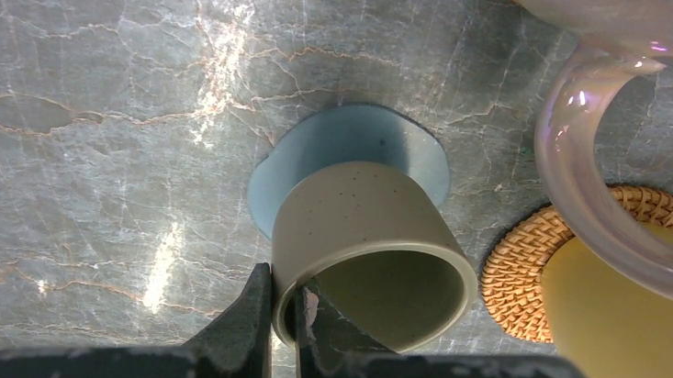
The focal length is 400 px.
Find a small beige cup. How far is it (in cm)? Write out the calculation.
Position in the image: (363, 238)
Edges: (273, 253), (466, 259)
Size in the image = sqrt((466 - 273)^2 + (259 - 253)^2) = 193 px
Physical size ≈ 6.0 cm
Distance from the camera = focal length * physical size / size in the image = 400 * 6.0 / 193 = 12.4 cm
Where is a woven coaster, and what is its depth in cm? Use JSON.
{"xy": [517, 259], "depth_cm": 19.1}
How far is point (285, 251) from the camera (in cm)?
13.0
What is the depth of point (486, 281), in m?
0.201
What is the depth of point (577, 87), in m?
0.116
